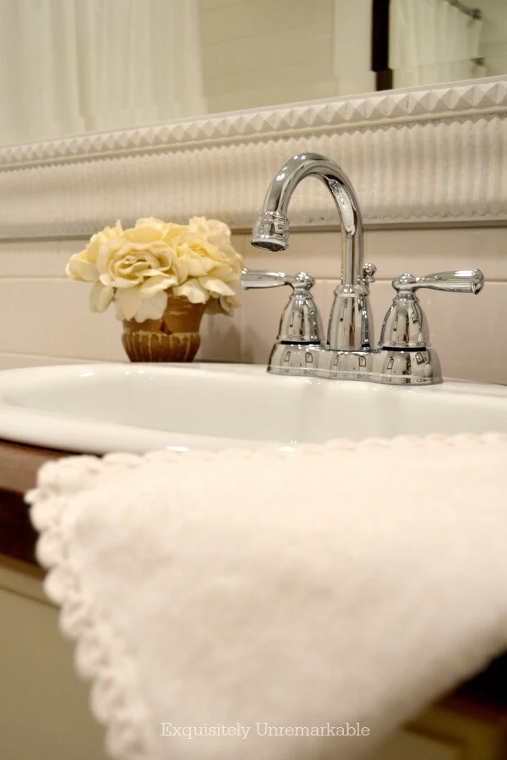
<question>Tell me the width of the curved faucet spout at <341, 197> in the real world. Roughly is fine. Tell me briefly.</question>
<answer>Approximately 4 in.</answer>
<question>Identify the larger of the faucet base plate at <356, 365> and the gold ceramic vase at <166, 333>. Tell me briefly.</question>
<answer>The faucet base plate is the bigger object.</answer>
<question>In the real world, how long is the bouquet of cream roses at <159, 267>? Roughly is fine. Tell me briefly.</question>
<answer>Probably 7 in.</answer>
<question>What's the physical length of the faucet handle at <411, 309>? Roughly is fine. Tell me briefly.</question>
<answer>That's around 4 in.</answer>
